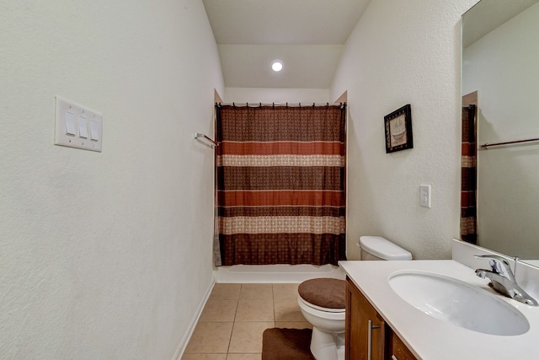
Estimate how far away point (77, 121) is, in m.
0.595
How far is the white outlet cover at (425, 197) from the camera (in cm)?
117.4
